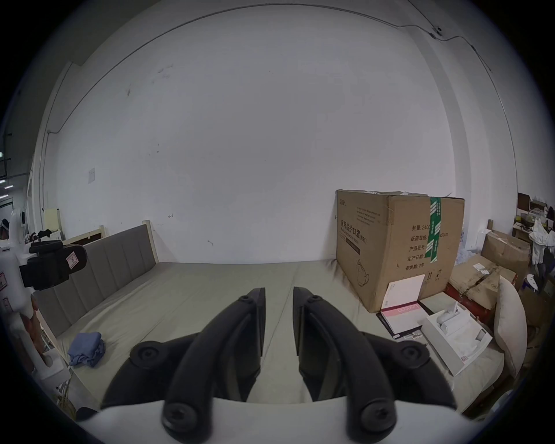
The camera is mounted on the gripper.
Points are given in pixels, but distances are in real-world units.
Distance between point column 243, row 140 and point column 285, row 126 please
Tell me briefly. Answer: approx 29.3 cm
Point column 285, row 126 — depth? Tell me briefly. Answer: Approximately 96.9 cm.
At what distance from the camera does point column 329, row 199 appear? Tell me briefly. Answer: About 106.4 cm.
Guess how far point column 235, row 311 is from the lens. Answer in a sentence. Answer: I'd say 7.6 cm.
How far is point column 283, row 135 from where the picture was taken? Answer in a sentence. Answer: Its depth is about 98.3 cm.
Estimate depth: point column 185, row 191. Tell me briefly. Answer: Estimated at 108.3 cm.
I need the actual distance from point column 379, row 158 to point column 283, row 135, not the on-screen one. Tell me briefly. Answer: About 69.3 cm apart.
distance camera point column 379, row 158
Tell me briefly. Answer: Approximately 96.3 cm.
